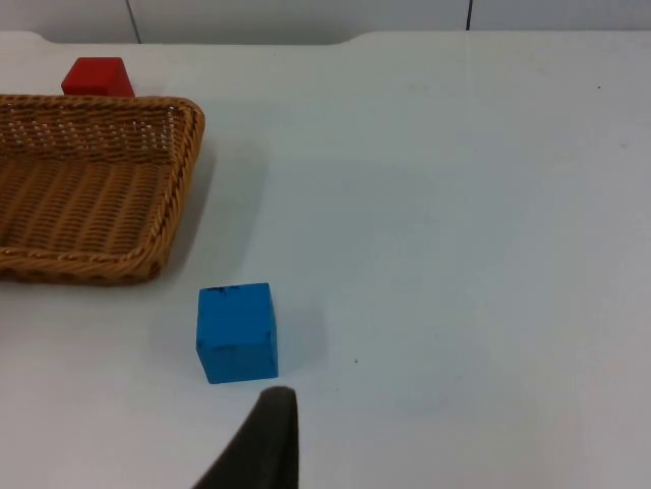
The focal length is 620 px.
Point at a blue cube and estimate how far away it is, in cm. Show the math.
Position in the image: (236, 332)
Edge pixels: (231, 286), (240, 381)
Apparent size = √((240 − 231)² + (381 − 286)²) = 95 px
Actual size ≈ 6.5 cm
Depth = focal length × actual size ÷ apparent size = 620 × 6.5 ÷ 95 = 42.4 cm
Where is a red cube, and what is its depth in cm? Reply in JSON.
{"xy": [98, 77], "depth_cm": 61.5}
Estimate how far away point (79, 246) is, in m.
0.512
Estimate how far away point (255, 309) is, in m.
0.415
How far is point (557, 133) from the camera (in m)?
0.591
